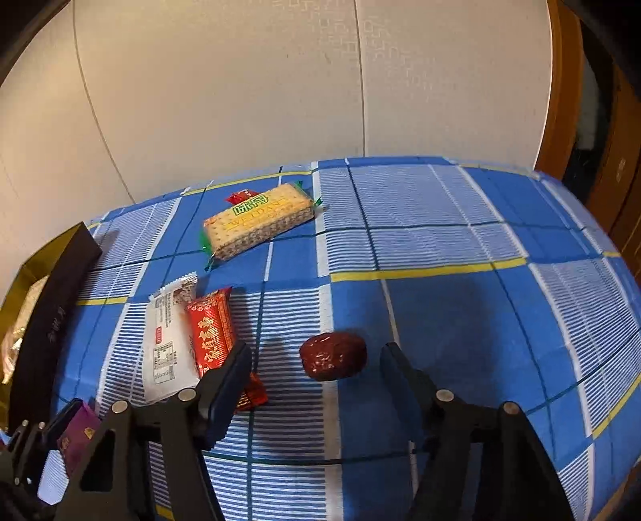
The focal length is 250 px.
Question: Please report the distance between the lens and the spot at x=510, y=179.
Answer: Approximately 229 mm.

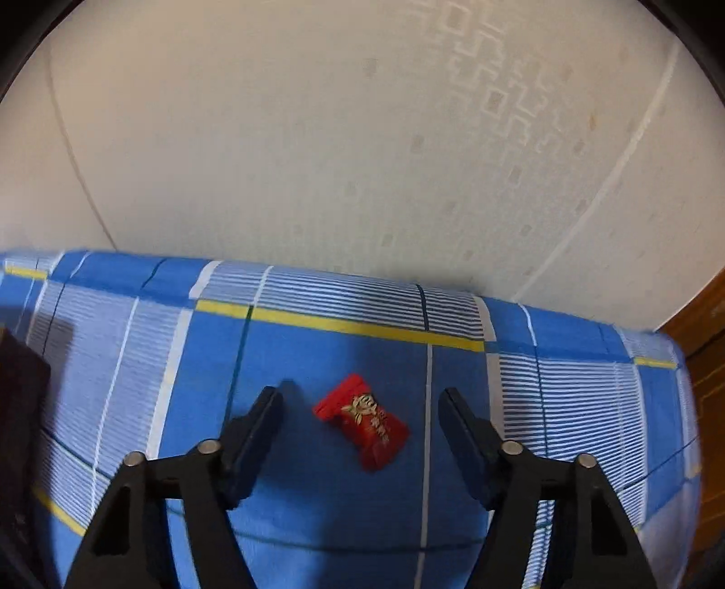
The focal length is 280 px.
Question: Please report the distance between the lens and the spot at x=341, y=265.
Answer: Approximately 200 mm.

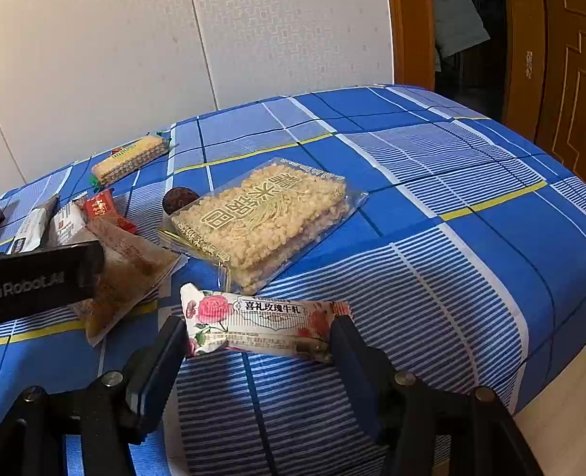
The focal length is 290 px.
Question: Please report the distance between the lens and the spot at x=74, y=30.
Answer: Approximately 266 mm.

